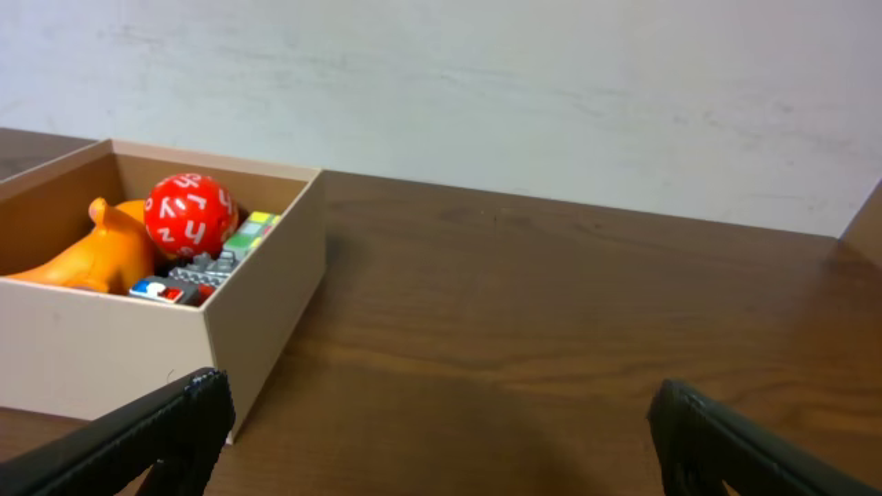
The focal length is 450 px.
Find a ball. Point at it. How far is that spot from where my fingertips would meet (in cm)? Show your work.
Where the fingertips would meet: pixel (435, 410), depth ≈ 9.5 cm
Ball: pixel (190, 211), depth ≈ 31.4 cm
Ahead = object depth − fingertip depth = 31.4 − 9.5 = 21.9 cm
Right of the fingertips ≈ -17.3 cm
Down from the fingertips ≈ -5.9 cm
Straight-line distance = √(ahead² + right² + down²) = √(21.9² + (-17.3)² + (-5.9)²) = 28.5 cm
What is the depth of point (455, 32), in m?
0.52
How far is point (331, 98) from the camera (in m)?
0.57
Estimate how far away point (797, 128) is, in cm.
55.3
